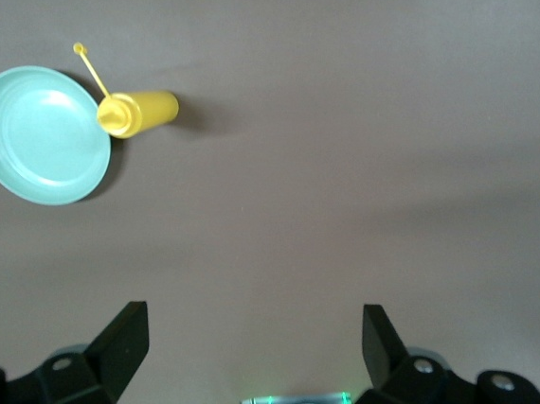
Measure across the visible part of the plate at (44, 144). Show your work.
Real span ≈ 19.9 cm
Edges: (44, 67), (44, 203)
Span in pixels = 203 − 67 = 136 px
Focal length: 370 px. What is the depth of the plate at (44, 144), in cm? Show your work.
Depth = focal length × real span ÷ span in pixels = 370 × 19.9 ÷ 136 = 54.1 cm
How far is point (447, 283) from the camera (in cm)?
57.9
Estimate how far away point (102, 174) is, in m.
0.533
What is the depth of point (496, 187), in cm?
53.8
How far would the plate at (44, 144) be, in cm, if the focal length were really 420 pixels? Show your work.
Depth = focal length × real span ÷ span in pixels = 420 × 19.9 ÷ 136 = 61.5 cm
